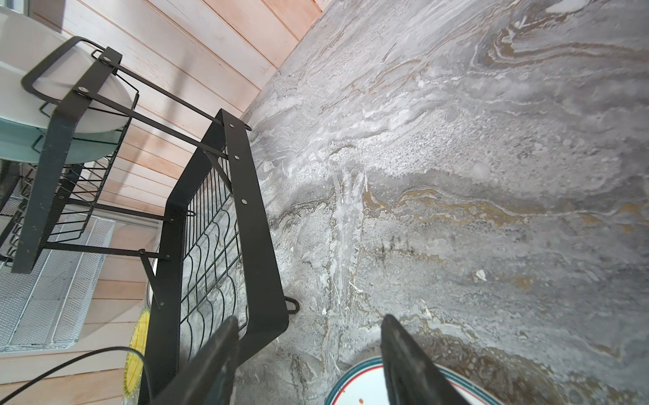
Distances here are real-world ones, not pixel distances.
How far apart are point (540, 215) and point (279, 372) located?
27.3cm

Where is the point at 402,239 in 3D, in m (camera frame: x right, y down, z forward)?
(0.082, 0.034, 0.199)

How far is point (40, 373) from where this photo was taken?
591mm

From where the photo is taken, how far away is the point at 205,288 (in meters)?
0.389

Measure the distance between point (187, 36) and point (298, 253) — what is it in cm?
45.9

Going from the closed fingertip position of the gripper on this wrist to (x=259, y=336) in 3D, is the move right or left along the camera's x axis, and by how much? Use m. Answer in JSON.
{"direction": "left", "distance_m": 0.046}

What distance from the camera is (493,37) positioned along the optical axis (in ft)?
0.627

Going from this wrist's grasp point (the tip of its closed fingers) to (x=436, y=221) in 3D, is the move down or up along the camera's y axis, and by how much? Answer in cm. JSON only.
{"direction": "up", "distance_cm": 3.3}

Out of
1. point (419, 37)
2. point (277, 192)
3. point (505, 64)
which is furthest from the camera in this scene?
point (277, 192)

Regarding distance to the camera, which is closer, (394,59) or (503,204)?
(503,204)

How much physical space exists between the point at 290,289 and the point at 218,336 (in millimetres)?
212

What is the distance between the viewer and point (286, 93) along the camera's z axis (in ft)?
1.391

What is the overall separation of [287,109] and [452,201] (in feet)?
1.018

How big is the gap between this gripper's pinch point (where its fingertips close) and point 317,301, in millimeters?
158

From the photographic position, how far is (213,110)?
0.578 metres

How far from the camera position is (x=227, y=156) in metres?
0.356

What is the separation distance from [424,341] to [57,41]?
19.45 inches

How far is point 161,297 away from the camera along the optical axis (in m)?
0.426

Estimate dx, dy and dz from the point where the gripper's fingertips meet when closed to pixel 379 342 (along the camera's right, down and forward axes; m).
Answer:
(0.060, 0.061, 0.094)

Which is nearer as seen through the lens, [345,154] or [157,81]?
[345,154]

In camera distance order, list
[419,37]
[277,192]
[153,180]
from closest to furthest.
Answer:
[419,37] < [277,192] < [153,180]

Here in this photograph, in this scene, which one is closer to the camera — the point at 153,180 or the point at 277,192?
the point at 277,192

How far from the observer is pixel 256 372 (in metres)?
0.280

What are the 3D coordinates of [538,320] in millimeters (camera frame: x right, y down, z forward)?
(132, 66, 130)

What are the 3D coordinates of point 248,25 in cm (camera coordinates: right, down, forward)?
(-11.6, -31.8, 44.3)

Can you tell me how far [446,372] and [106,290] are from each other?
97.5 cm

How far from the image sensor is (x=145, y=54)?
0.463 meters
